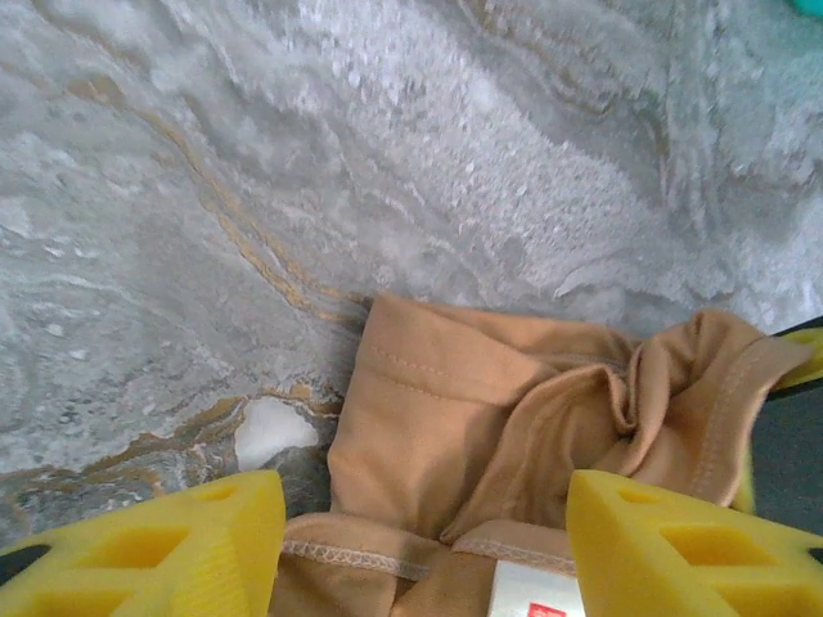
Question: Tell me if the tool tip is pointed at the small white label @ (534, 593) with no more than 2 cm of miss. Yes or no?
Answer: no

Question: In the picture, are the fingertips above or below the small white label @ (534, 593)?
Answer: The fingertips appear above the small white label @ (534, 593) in the picture.

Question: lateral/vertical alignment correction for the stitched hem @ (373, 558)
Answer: 1.2 cm to the left and 3.8 cm down, roughly.

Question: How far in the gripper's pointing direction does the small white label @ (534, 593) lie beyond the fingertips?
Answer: About 0.9 cm.

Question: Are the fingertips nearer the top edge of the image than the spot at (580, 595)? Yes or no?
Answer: Yes.

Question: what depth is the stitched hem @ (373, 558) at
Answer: Depth: 12.4 cm.

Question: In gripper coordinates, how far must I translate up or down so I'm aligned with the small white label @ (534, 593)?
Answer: In the gripper's frame, the vertical correction needed to align with the small white label @ (534, 593) is 4.0 cm down.

